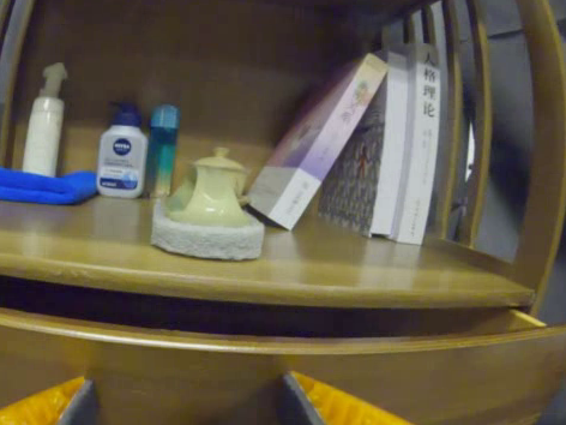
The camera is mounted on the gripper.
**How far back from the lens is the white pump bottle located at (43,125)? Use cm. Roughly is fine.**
Approximately 41 centimetres.

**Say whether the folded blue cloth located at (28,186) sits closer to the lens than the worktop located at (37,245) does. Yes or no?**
No

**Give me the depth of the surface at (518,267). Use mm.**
I'd estimate 287 millimetres.

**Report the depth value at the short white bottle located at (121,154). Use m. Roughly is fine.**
Maybe 0.45 metres.

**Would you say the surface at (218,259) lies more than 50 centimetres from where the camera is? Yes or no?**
No

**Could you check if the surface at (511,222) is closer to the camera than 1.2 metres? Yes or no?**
Yes

